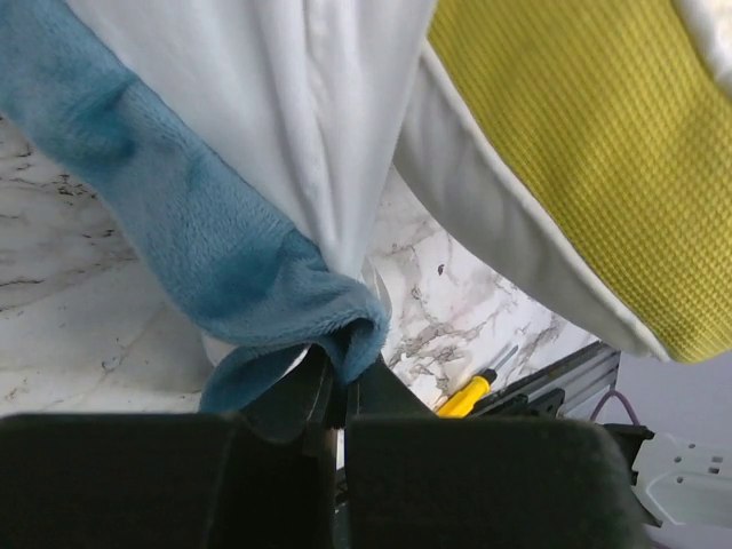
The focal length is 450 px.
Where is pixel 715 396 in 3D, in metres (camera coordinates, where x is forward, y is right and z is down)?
(0.643, 0.502, 0.169)

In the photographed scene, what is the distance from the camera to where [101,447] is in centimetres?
3.2

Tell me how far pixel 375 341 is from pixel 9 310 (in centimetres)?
15.6

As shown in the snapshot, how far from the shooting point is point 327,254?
0.133m

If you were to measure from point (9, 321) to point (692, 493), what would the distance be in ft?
1.576

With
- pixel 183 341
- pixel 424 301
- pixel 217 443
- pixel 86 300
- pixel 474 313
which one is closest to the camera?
pixel 217 443

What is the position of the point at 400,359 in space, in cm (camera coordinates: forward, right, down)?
(35.1, 2.4, 6.2)

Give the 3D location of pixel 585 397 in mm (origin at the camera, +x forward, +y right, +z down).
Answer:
(674, 326, 178)

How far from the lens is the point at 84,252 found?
7.40 inches

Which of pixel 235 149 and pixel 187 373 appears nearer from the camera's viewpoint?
pixel 235 149

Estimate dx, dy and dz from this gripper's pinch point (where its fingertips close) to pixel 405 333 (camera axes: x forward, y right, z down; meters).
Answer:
(0.199, 0.034, 0.022)

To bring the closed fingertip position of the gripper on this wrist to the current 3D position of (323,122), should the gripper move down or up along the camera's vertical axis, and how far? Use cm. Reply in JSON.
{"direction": "up", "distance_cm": 6.4}

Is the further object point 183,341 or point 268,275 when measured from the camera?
point 183,341

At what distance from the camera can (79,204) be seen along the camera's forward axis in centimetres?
18.4

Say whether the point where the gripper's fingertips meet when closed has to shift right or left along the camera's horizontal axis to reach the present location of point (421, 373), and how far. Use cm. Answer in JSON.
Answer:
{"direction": "right", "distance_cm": 5.0}

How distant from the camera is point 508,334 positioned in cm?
46.7

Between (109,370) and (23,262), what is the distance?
59mm

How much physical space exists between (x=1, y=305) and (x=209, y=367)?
0.313 ft

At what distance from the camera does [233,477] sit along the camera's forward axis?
1.45 inches

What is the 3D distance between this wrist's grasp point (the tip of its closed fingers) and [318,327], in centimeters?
3.8

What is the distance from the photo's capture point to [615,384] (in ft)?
2.430

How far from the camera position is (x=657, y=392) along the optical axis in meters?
0.696

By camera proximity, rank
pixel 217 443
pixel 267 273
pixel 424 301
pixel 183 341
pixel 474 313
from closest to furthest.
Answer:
pixel 217 443 → pixel 267 273 → pixel 183 341 → pixel 424 301 → pixel 474 313

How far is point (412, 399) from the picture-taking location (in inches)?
3.40

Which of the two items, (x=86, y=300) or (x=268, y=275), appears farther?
(x=86, y=300)

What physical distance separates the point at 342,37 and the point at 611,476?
0.403ft

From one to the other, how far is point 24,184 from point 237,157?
0.327ft
